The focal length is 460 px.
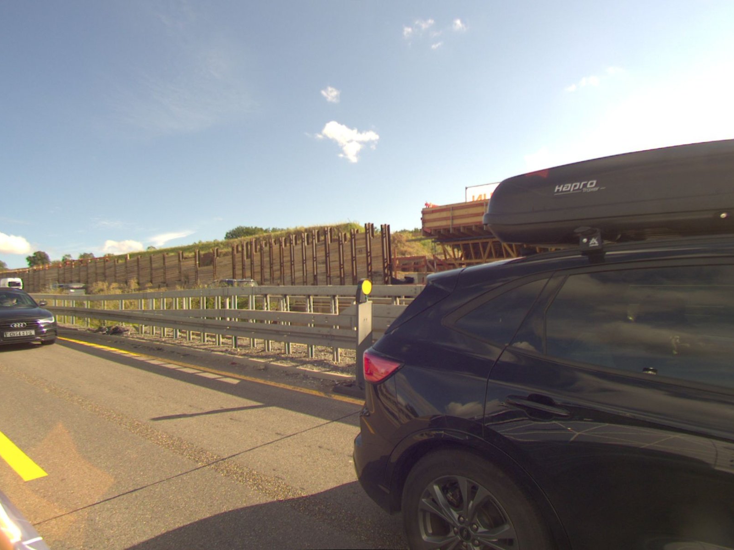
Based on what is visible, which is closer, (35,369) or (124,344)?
(35,369)

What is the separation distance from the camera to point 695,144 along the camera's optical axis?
184cm

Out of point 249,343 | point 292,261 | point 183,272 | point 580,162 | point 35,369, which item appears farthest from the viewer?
point 183,272

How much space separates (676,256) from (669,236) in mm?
150

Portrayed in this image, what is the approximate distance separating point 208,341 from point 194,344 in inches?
25.8

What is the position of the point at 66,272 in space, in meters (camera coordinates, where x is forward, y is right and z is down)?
(63.83, -42.51, -0.41)

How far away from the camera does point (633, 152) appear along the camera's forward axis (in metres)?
2.03

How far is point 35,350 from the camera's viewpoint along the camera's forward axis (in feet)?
34.7

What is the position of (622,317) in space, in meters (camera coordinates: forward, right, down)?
(2.46, 1.36, 0.22)

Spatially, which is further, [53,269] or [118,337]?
[53,269]

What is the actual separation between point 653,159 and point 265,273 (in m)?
34.2

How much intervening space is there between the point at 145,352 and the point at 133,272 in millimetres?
45168

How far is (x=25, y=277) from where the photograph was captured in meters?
77.3

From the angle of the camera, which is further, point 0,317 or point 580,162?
point 0,317

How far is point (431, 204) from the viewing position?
26.7 meters

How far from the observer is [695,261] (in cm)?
164

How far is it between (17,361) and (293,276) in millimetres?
23953

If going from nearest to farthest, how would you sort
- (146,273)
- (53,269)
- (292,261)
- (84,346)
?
(84,346), (292,261), (146,273), (53,269)

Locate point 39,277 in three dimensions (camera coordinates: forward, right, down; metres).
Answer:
(71.59, -51.98, 0.41)

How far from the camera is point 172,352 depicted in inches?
392

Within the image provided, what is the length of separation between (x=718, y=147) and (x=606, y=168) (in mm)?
395

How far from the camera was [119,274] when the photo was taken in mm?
52122

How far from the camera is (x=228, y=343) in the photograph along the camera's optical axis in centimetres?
1059
